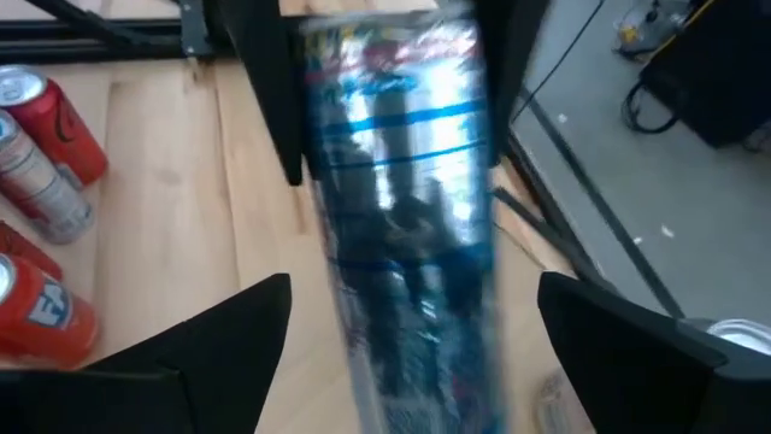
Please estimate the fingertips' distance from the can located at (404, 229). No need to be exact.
2 centimeters
